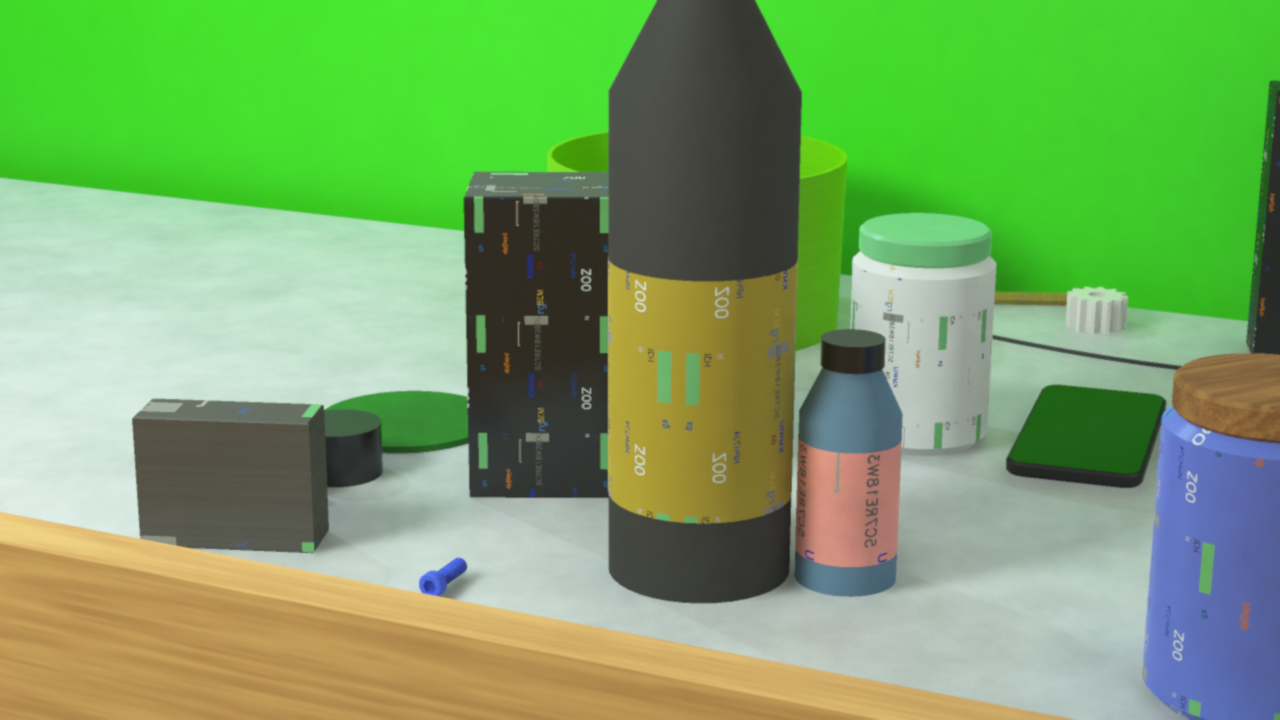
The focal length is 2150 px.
Looking through the camera, the box at (537, 334) is about 1.109m away.
Looking through the camera, the phone at (1088, 436) is about 1.210m away.
Looking through the camera, the gear at (1096, 310) is about 1.434m away.
Looking through the camera, the bottle at (848, 470) is about 0.992m away.
Looking through the camera, pixel (428, 39) is about 1.716m away.
Looking through the camera, pixel (1110, 515) is about 1.114m away.
